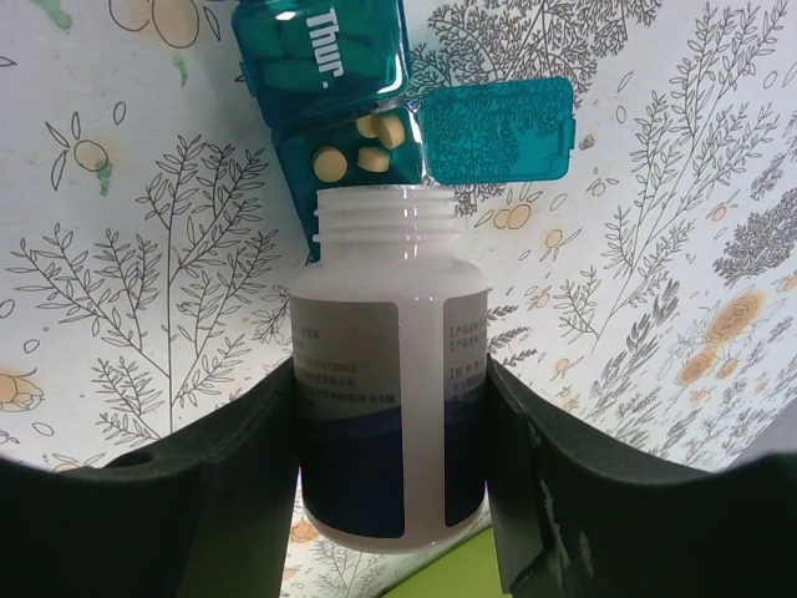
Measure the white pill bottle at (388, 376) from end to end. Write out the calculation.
True size ≈ 8.4 cm
Edges: (388, 187), (388, 552)
Apparent size = 552 − 187 = 365 px
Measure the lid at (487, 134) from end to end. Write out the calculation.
True size ≈ 4.0 cm
Edges: (424, 140), (574, 127)
Apparent size = √((574 − 424)² + (140 − 127)²) = 151 px
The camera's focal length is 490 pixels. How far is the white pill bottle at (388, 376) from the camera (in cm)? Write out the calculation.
Distance = focal length × true size / apparent size = 490 × 8.4 / 365 = 11.3 cm
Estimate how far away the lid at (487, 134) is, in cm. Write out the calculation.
Distance = focal length × true size / apparent size = 490 × 4.0 / 151 = 13.0 cm
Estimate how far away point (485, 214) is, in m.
0.188
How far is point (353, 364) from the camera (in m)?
0.106
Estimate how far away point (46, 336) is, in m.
0.156
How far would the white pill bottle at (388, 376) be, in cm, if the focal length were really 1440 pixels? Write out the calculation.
Distance = focal length × true size / apparent size = 1440 × 8.4 / 365 = 33.1 cm
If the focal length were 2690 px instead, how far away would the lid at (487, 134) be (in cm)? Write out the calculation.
Distance = focal length × true size / apparent size = 2690 × 4.0 / 151 = 71.3 cm
